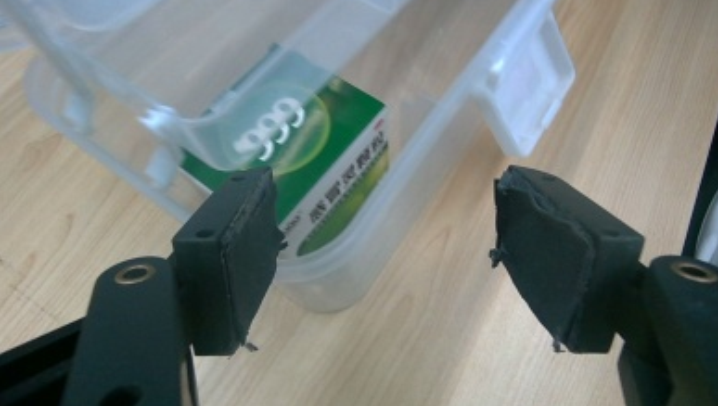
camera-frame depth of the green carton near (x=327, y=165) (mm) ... 182
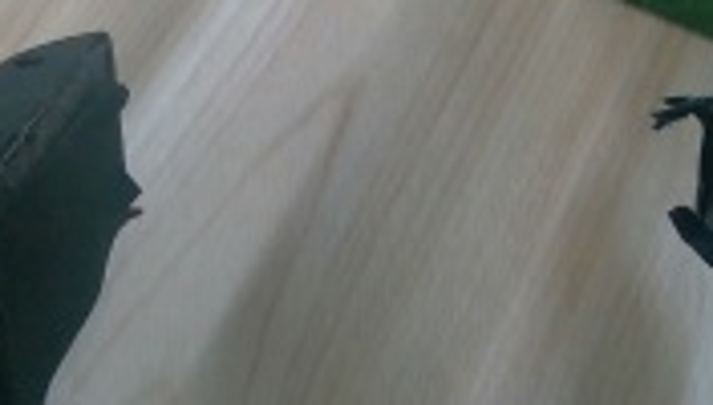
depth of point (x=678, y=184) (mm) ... 123
